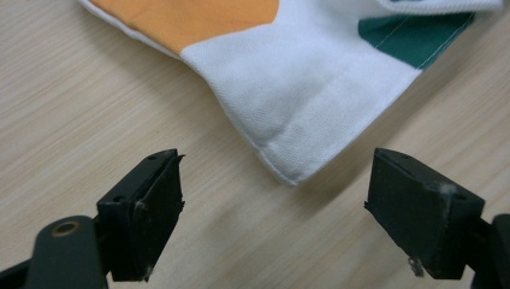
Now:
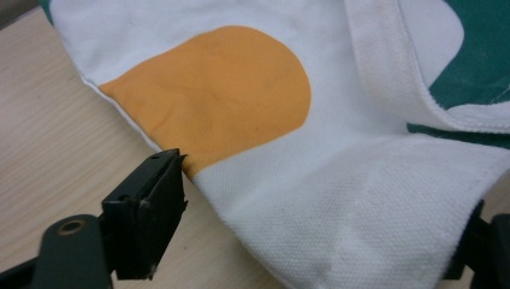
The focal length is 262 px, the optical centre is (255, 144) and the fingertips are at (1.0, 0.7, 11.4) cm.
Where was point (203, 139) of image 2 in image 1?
[185, 25]
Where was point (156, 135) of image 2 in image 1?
[138, 21]
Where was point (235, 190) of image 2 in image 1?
[218, 61]
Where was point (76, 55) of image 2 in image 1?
out of view
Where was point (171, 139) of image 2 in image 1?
[155, 23]
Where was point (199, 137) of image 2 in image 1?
[180, 24]
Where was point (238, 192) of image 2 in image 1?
[221, 63]
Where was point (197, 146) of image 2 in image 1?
[180, 29]
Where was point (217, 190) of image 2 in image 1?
[202, 60]
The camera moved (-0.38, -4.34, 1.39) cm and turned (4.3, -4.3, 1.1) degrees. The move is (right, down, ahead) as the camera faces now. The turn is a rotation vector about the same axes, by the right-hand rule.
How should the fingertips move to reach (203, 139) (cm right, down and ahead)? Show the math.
Same point in image 1: (185, 25)
Lens distortion: small
With the camera's turn undone = (185, 25) rotated by (-4.3, 4.3, -1.1) degrees = (205, 51)
Disparity in y = 51 − 139 = -88 px
Pixels from centre = 51 − 144 = -93 px
Depth = (focal length × move down − pixels from centre × move ahead) ÷ disparity = (262 × (-4.34) − (-93) × 1.39) ÷ (-88) = (-1137.08 − (-129.27)) ÷ (-88) = -1007.81 ÷ (-88) = 11.5 cm
Right of the camera = (x − centre x) × depth ÷ focal length = (203 − 255) × 11.5 ÷ 262 = -2.3 cm
Down from the camera = (y − centre y) × depth ÷ focal length = (139 − 144) × 11.5 ÷ 262 = -0.2 cm
From the fingertips = (right, down, depth) − fingertips = (-2.3, -0.2, 11.5) − (1.0, 0.7, 11.4) = (-3.3, -0.9, 0.1) cm
Would the fingertips close on that exact spot? maybe
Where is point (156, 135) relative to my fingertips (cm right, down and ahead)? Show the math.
Same point in image 1: (138, 21)
Lens distortion: small
With the camera's turn undone = (138, 21) rotated by (-4.3, 4.3, -1.1) degrees = (162, 49)
Disparity in y = 49 − 135 = -86 px
Pixels from centre = 49 − 144 = -95 px
Depth = (focal length × move down − pixels from centre × move ahead) ÷ disparity = (262 × (-4.34) − (-95) × 1.39) ÷ (-86) = (-1137.08 − (-132.05)) ÷ (-86) = -1005.03 ÷ (-86) = 11.7 cm
Right of the camera = (x − centre x) × depth ÷ focal length = (156 − 255) × 11.7 ÷ 262 = -4.4 cm
Down from the camera = (y − centre y) × depth ÷ focal length = (135 − 144) × 11.7 ÷ 262 = -0.4 cm
From the fingertips = (right, down, depth) − fingertips = (-4.4, -0.4, 11.7) − (1.0, 0.7, 11.4) = (-5.4, -1.1, 0.3) cm
Would the fingertips close on that exact spot? no
